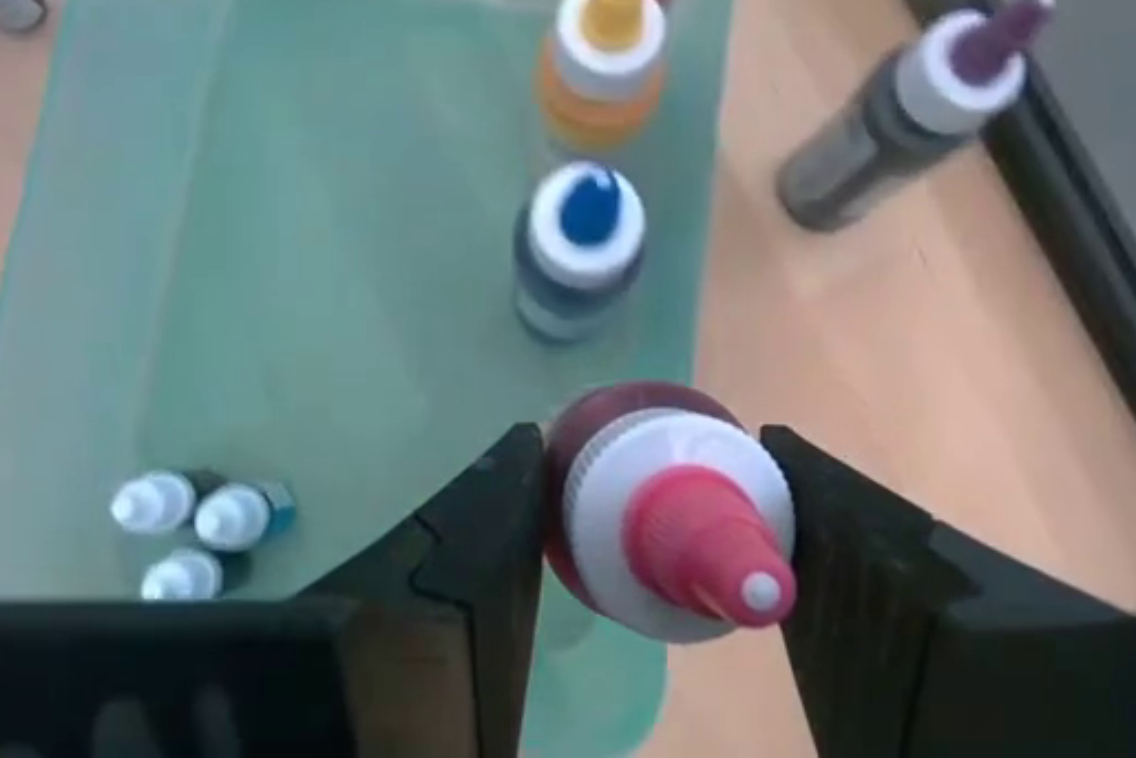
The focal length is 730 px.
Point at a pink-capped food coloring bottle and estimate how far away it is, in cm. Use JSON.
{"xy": [661, 513], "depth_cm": 8.3}
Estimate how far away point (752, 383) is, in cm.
26.8
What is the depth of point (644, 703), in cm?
24.9
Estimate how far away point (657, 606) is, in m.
0.09
